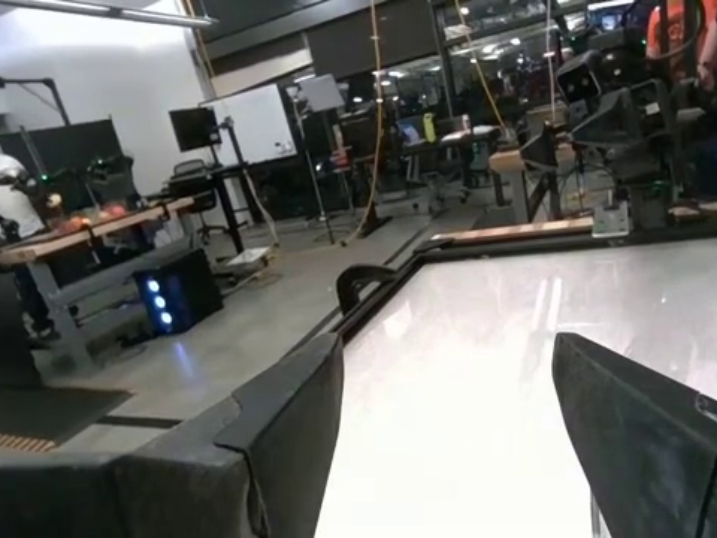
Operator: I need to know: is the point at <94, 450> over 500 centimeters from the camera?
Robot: no
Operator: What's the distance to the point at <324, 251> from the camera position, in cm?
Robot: about 465.6 centimeters
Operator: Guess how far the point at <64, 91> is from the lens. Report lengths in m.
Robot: about 4.065 meters
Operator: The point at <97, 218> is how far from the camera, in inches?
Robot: about 127.6 inches
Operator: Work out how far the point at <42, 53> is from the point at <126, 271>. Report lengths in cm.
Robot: about 194.8 centimeters
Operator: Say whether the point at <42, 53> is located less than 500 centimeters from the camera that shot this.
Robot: yes
